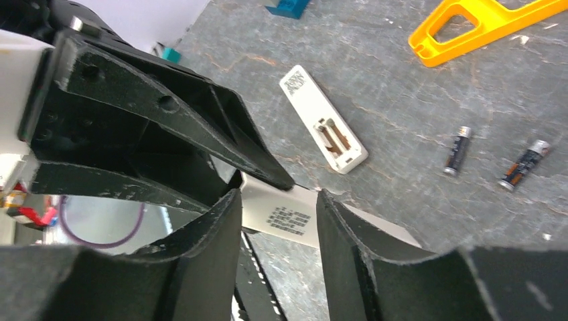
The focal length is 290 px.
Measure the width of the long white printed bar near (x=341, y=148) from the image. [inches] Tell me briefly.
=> The long white printed bar near (x=341, y=148) is roughly 1.4 inches across.
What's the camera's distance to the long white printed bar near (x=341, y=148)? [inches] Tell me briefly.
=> The depth of the long white printed bar near (x=341, y=148) is 11.8 inches.
